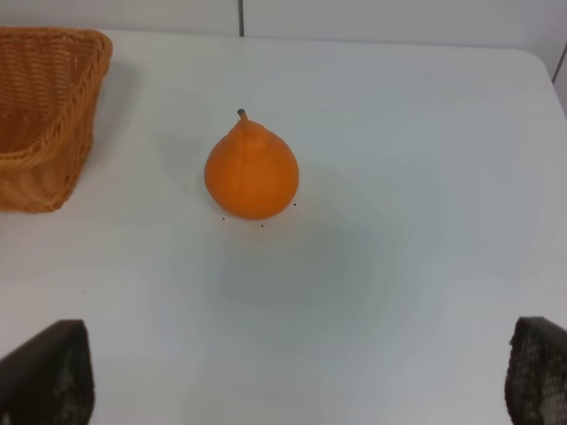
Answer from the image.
Depth estimate for the orange, please. Use centimeters.
Answer:
46.3
